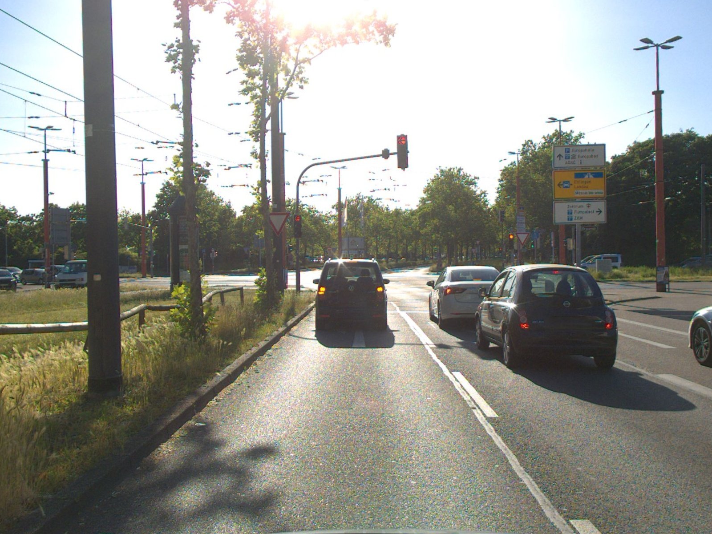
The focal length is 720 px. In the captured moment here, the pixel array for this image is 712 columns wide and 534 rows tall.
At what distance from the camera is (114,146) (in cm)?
741

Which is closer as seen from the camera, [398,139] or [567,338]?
[567,338]

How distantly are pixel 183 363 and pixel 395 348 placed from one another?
466 centimetres

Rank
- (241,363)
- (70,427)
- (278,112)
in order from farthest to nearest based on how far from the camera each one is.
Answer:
(278,112) → (241,363) → (70,427)

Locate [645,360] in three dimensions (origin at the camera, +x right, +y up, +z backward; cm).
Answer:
(459, -142, -1139)

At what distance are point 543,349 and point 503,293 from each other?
5.67 feet

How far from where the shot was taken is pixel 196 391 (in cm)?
785

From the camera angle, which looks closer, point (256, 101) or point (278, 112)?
point (256, 101)

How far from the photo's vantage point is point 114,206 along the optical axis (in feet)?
24.4

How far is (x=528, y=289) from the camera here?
35.1 feet

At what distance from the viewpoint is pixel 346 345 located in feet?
44.5

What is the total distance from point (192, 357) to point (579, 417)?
506 cm

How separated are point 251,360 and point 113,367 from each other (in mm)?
3590

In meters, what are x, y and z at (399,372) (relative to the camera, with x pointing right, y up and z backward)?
(0.63, -1.44, -10.36)

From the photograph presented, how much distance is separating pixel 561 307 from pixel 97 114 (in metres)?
6.84

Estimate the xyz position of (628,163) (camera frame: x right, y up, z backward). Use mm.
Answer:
(30155, 10862, -79238)

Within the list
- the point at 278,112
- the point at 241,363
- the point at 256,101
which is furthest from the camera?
the point at 278,112

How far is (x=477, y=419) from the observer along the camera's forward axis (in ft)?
23.2

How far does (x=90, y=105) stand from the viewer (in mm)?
7364

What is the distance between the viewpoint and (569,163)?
101ft

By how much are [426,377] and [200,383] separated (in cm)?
312

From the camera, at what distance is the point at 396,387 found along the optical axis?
9003mm
